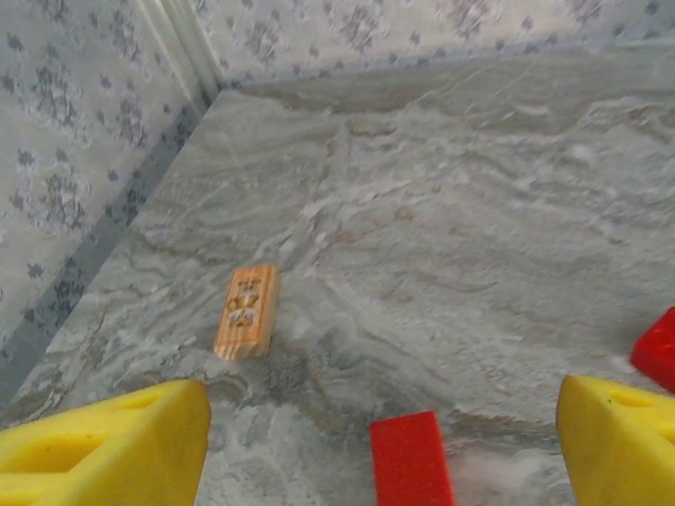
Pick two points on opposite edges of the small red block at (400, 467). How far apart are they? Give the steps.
Real span ≈ 2.9 cm
Edge pixels: (374, 470), (446, 462)
Apparent span = sqrt((446 - 374)^2 + (470 - 462)^2) = 72 px
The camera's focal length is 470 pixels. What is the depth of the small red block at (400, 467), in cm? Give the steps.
Depth = focal length * real span / apparent span = 470 * 2.9 / 72 = 18.9 cm
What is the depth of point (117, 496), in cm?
6.4
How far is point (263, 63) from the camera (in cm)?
55.7
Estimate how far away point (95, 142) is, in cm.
42.7
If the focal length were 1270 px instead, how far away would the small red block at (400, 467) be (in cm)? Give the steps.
Depth = focal length * real span / apparent span = 1270 * 2.9 / 72 = 51.2 cm
